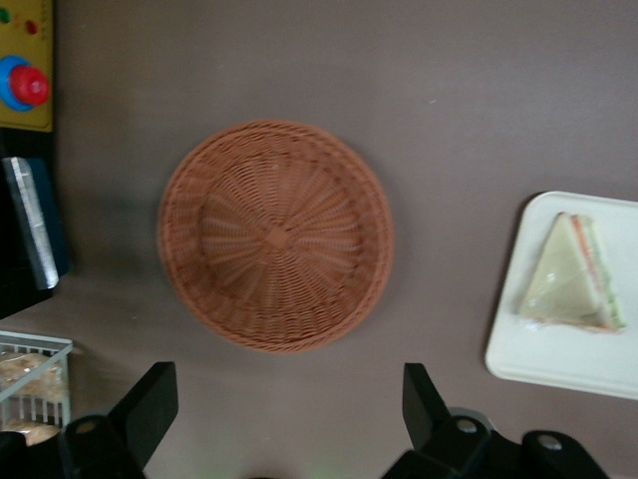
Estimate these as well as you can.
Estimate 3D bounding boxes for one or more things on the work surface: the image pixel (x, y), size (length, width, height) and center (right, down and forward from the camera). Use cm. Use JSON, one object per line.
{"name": "brown wicker basket", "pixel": [276, 236], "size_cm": [28.2, 28.2, 5.7], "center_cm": [-5.4, -0.1, 50.0]}

